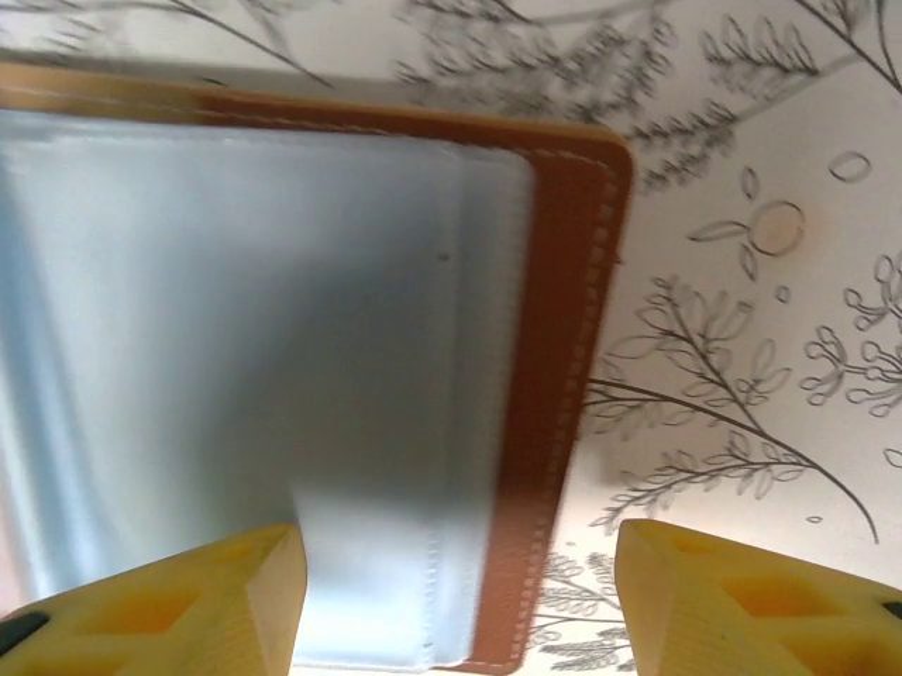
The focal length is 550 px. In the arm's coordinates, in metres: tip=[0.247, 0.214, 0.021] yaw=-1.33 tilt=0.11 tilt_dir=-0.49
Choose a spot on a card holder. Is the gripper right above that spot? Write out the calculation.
Card holder: at (330, 327)
Where the gripper would land: (459, 524)
Offset right in the picture ≈ -0.019 m
Offset up in the picture ≈ 0.039 m
Picture right, in the arm's axes = (cos(yaw), sin(yaw)) = (cos(-1.33), sin(-1.33)) = (0.238, -0.971)
Picture up, in the arm's axes = (-sin(yaw), cos(yaw)) = (0.971, 0.238)
Move = offset right × picture right + offset up × picture up = -0.019 × (0.238, -0.971) + 0.039 × (0.971, 0.238) = (0.033, 0.028) m
Goal = tip + move = (0.247, 0.214) + (0.033, 0.028) = (0.280, 0.242) m
Length of the move = √(0.033² + 0.028²) = 0.043 m
Lined up (within 0.02 m)? 0.043 ≥ 0.02, so no
